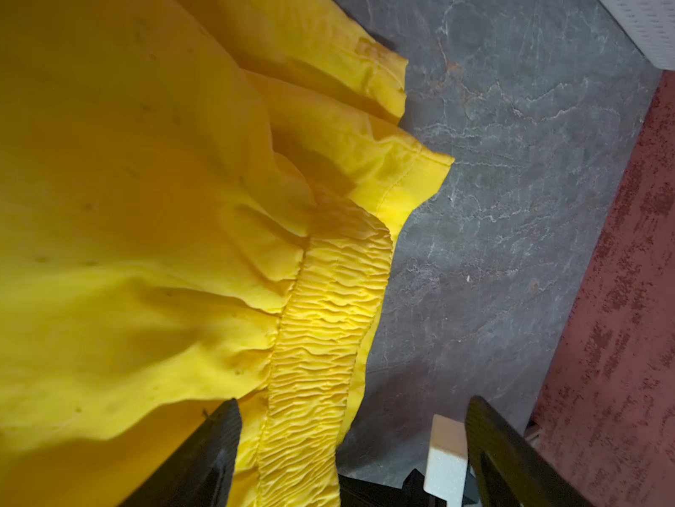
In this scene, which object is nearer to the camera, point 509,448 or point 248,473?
point 509,448

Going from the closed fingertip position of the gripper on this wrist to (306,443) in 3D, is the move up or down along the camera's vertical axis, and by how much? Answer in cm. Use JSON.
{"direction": "down", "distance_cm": 4.8}

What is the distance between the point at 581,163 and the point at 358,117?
0.30m

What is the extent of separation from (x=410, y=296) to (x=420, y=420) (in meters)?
0.14

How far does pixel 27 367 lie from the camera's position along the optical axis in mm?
108

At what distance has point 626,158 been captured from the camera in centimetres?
34.8

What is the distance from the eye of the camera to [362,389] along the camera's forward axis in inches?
8.79

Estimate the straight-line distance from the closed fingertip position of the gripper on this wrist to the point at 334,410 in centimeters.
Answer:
7.8

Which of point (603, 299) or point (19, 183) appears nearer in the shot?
point (19, 183)

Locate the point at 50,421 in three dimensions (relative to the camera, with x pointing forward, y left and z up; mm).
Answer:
(118, 112, -61)

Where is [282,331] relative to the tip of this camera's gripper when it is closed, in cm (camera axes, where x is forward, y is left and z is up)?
(4.8, 3.1, 1.5)

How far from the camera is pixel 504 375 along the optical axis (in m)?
0.36

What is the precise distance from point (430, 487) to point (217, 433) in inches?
5.30

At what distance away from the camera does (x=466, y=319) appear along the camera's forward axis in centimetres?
27.6

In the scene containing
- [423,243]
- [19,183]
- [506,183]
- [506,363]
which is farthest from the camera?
[506,363]

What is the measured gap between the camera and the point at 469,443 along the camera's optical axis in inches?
3.60

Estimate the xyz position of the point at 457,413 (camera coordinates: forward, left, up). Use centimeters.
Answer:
(32.6, -14.1, -17.4)

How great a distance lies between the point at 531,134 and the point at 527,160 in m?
0.02

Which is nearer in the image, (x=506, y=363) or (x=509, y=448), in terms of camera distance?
(x=509, y=448)

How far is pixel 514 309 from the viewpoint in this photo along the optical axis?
32.1cm

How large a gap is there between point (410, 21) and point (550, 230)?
267 millimetres

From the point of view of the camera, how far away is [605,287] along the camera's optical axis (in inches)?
16.63

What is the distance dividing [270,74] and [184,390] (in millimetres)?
141

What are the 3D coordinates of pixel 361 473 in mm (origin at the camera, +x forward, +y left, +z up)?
(265, -23, -191)

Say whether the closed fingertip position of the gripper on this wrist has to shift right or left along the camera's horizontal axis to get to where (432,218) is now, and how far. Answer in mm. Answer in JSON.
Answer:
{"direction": "right", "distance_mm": 69}

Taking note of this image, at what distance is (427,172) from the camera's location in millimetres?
173

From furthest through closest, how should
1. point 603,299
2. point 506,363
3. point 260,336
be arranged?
1. point 603,299
2. point 506,363
3. point 260,336
